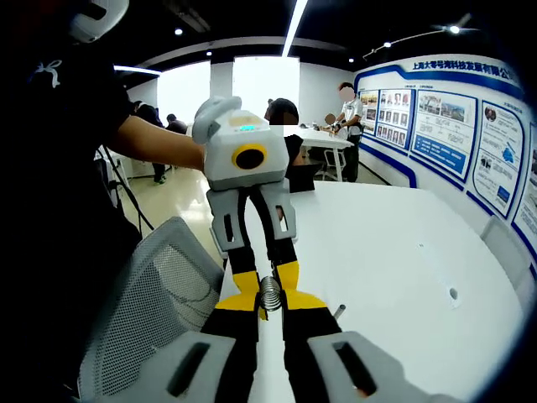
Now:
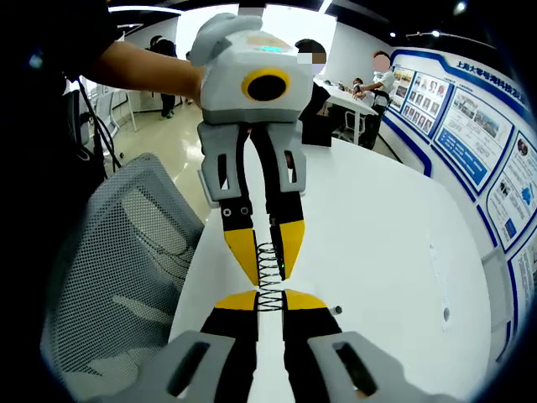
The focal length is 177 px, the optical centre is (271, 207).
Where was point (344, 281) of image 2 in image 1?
[346, 292]
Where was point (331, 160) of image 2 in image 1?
[317, 201]
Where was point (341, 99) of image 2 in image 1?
[318, 140]
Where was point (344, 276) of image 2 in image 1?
[345, 289]
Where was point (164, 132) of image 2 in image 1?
[159, 197]
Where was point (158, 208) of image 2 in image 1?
[187, 261]
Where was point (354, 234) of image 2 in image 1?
[347, 256]
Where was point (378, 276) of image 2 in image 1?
[376, 282]
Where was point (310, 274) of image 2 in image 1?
[317, 293]
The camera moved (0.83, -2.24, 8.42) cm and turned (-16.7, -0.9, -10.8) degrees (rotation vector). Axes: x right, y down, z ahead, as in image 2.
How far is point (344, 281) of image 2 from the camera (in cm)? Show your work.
In image 1: (346, 292)
Lens distortion: too large to triangulate
Estimated depth ~ 27.2 cm
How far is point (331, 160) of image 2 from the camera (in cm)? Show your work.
In image 1: (317, 201)
Lens distortion: small
With the camera's turn undone = (317, 201) rotated by (16.7, 0.9, 10.8) degrees = (328, 157)
Parallax in x = 328 - 331 = -3 px, too small to triangulate
Estimated depth ~ 53.2 cm
